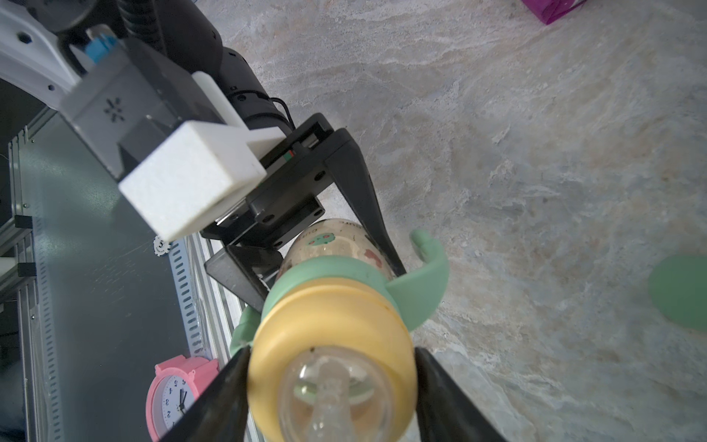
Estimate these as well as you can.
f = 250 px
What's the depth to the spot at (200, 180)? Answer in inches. Somewhere near 2.6 inches.
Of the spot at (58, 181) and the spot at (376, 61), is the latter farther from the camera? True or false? False.
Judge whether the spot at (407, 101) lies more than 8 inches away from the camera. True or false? True.
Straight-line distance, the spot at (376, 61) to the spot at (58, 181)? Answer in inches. Around 28.6 inches, point to point.
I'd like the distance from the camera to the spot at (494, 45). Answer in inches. 11.7 inches or so.
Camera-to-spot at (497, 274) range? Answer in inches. Maybe 10.6 inches.
